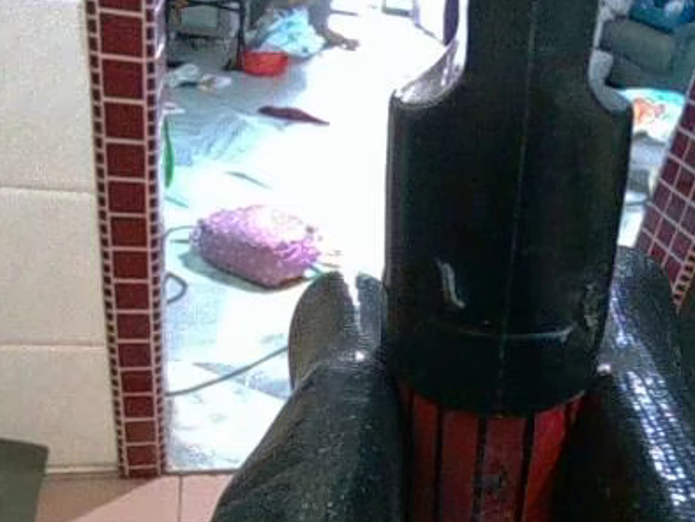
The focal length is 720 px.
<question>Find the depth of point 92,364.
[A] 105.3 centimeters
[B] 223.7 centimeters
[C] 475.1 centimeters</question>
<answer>A</answer>
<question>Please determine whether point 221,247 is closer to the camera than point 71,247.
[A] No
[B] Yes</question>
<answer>A</answer>
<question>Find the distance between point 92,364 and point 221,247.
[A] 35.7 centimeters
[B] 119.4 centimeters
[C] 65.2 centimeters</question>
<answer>C</answer>
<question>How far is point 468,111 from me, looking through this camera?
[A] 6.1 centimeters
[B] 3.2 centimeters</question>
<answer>A</answer>
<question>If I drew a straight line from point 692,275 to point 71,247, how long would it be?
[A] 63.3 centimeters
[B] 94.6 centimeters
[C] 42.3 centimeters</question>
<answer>B</answer>
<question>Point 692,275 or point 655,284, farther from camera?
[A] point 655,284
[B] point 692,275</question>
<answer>B</answer>
